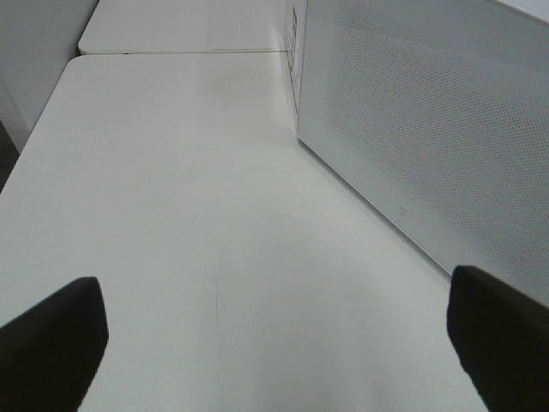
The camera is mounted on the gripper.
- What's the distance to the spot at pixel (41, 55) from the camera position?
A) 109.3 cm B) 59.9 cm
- B)
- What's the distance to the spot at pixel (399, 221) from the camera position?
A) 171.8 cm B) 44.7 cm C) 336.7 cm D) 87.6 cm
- B)
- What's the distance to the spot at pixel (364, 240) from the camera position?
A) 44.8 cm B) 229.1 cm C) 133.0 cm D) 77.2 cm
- A)
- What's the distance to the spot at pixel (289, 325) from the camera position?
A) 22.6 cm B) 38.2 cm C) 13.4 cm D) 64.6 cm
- B)
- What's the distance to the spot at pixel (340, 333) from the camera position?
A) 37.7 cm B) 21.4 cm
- A)
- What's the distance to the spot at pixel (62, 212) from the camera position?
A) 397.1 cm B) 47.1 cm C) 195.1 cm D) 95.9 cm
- B)
